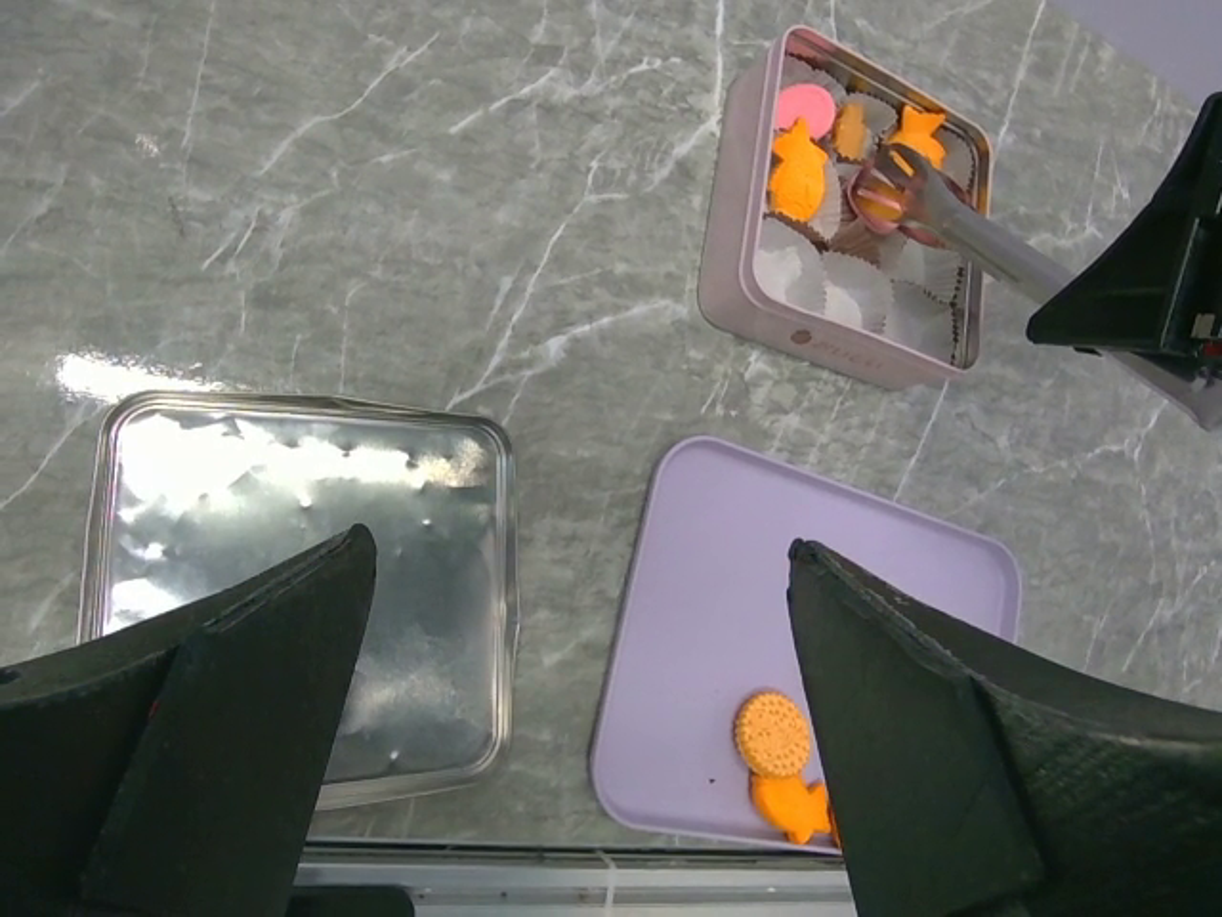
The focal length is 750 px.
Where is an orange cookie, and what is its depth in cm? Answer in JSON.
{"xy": [770, 725], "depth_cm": 42.9}
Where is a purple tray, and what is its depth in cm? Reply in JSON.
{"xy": [707, 640], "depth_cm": 43.6}
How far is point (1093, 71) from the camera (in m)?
0.668
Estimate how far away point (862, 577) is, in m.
0.120
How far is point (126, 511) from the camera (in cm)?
32.4
